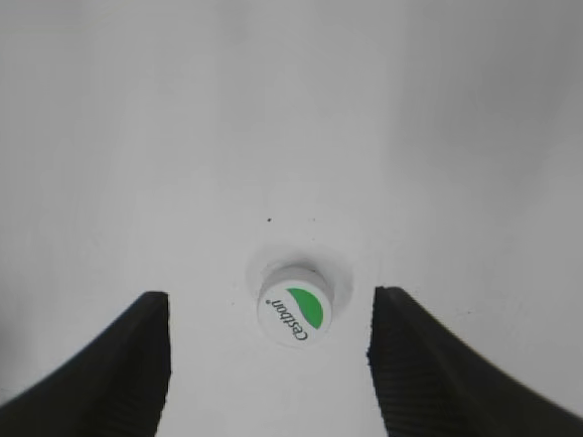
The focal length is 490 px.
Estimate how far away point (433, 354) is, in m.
0.09
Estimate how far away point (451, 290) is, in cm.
20.5
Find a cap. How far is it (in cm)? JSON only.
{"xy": [293, 311], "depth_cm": 20.2}
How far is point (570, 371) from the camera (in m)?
0.21
